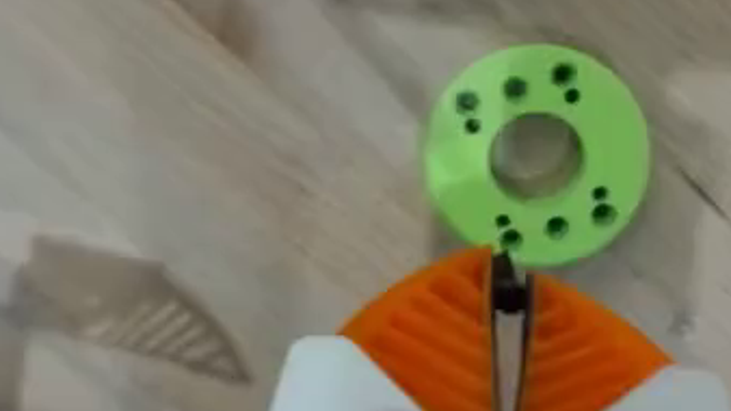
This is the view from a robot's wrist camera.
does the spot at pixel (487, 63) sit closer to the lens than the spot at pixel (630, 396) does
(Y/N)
N
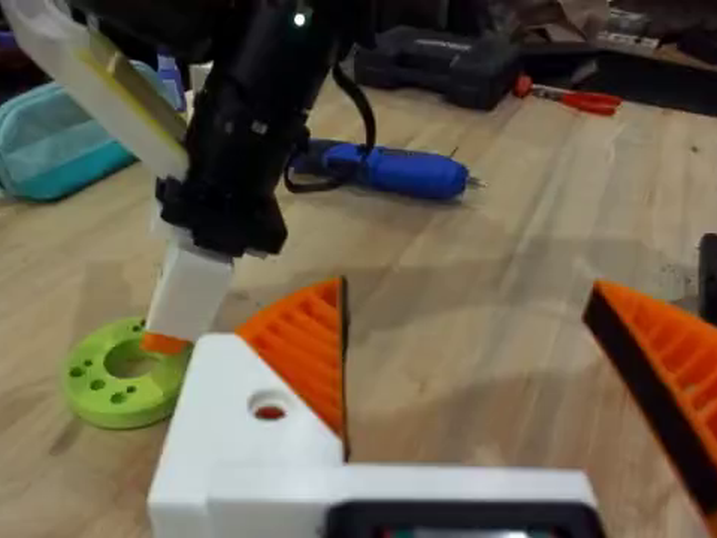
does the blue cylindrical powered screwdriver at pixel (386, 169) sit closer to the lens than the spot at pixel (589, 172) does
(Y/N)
Y
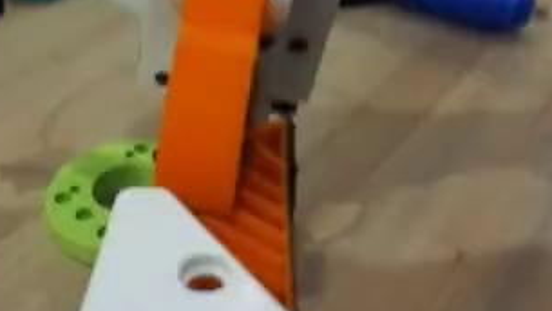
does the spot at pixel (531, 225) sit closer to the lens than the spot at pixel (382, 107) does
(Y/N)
Y
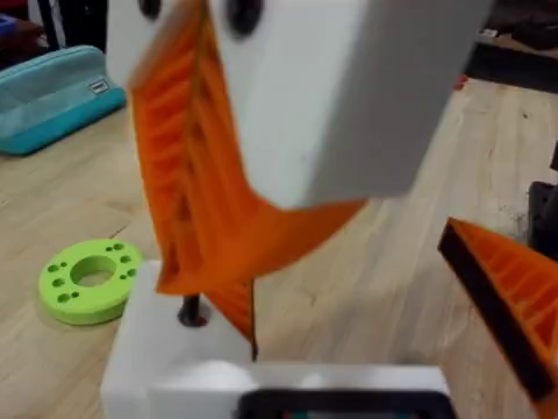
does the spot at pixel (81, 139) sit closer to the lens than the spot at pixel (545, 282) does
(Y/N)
N
